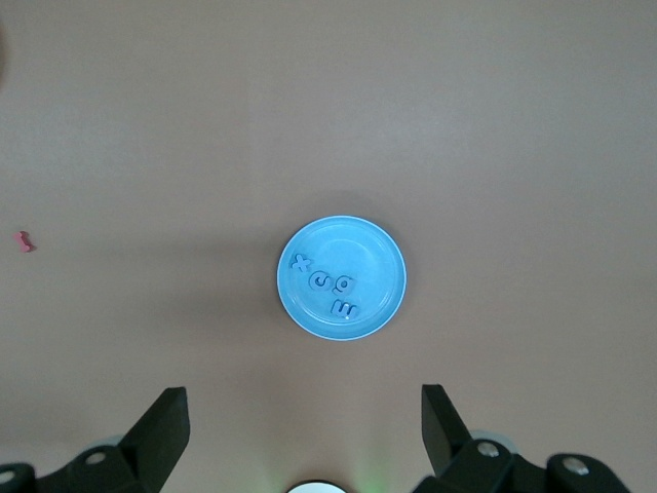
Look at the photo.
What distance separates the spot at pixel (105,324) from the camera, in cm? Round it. 66
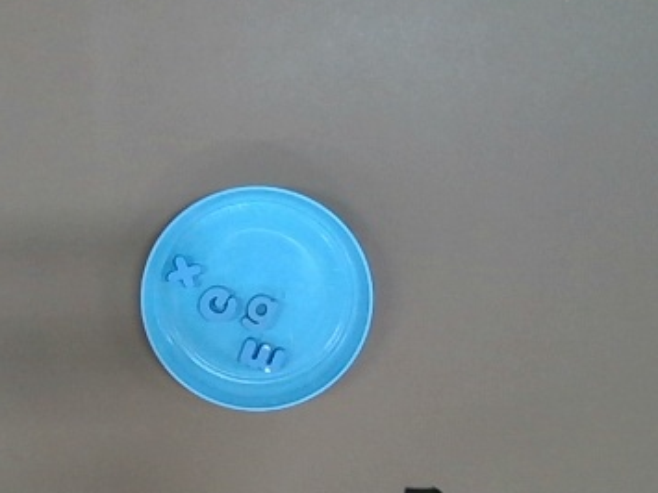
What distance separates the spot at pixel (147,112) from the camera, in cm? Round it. 59
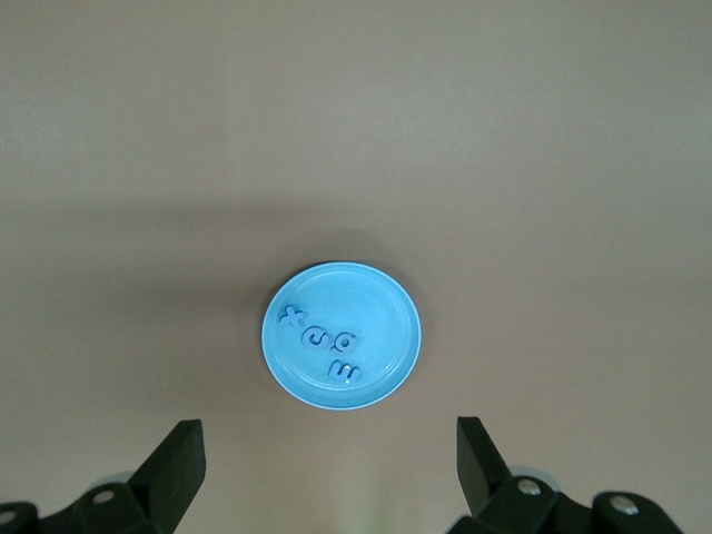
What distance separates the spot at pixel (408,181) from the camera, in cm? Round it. 52
